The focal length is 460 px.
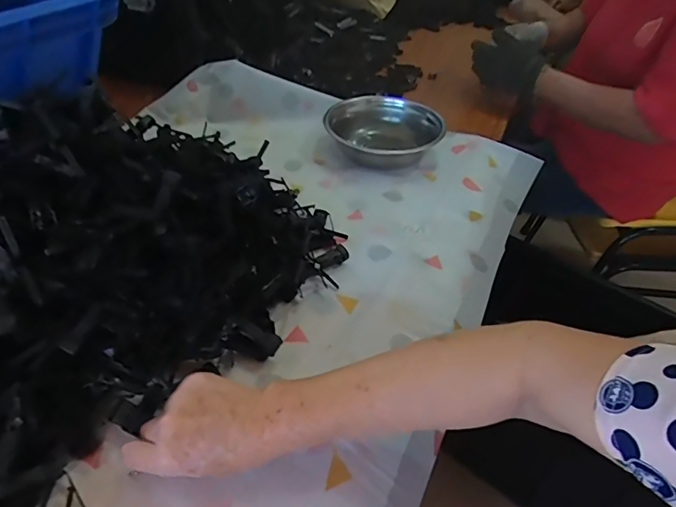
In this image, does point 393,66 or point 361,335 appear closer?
point 361,335

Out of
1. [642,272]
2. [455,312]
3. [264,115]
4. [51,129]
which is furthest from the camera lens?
[642,272]

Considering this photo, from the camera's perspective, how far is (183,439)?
14.33 inches

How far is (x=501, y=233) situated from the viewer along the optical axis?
2.309ft

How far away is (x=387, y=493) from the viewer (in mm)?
405

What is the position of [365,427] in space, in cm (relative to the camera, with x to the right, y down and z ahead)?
(2.1, 13.7, 36.4)

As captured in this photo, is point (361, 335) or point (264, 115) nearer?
point (361, 335)

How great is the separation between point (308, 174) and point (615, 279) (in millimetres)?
793

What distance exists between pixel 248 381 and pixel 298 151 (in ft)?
1.42

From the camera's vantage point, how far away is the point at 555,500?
880 mm

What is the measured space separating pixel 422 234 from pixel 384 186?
0.423 feet

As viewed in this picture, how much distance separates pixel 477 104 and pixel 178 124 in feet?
2.15

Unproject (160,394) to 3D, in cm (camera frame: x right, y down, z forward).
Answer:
(-17.0, 13.5, 44.4)

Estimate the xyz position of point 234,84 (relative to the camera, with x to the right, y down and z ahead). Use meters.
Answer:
(-0.187, -0.306, 0.838)

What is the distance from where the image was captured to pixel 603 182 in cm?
98.8

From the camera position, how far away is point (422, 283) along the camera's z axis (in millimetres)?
583

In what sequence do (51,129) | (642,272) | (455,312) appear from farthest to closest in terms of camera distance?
(642,272)
(455,312)
(51,129)

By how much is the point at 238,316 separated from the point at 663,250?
96.6cm

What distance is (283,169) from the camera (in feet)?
2.53

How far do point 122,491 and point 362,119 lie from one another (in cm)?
67.0

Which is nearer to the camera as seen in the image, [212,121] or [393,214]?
[393,214]

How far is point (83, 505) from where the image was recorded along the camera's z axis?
0.38 metres

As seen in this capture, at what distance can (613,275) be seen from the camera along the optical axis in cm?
107.2
